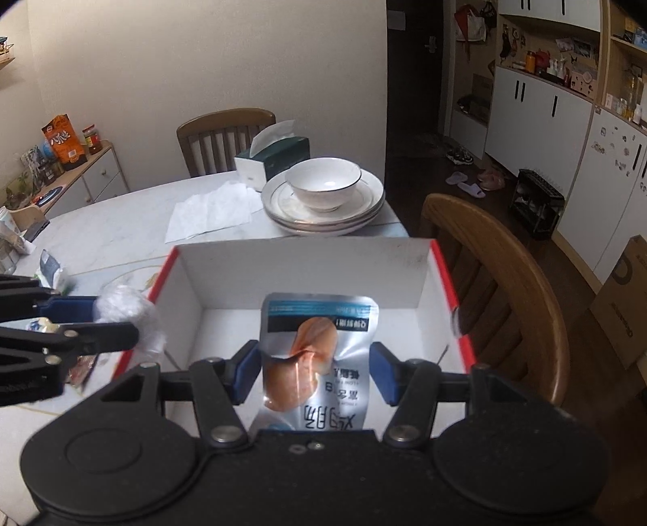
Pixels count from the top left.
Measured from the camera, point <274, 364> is 5 inches away.
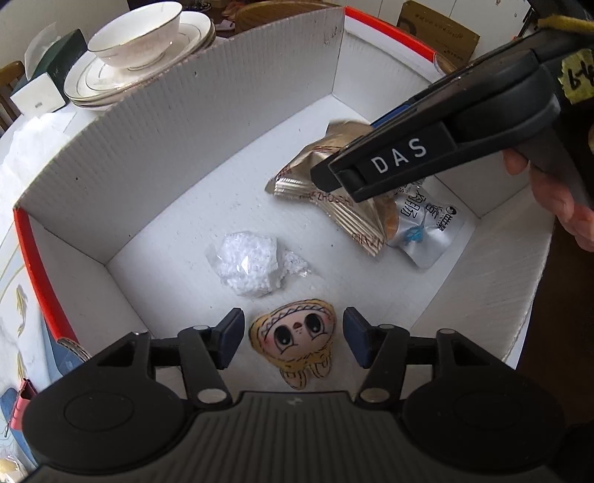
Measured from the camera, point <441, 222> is 7 inches away.
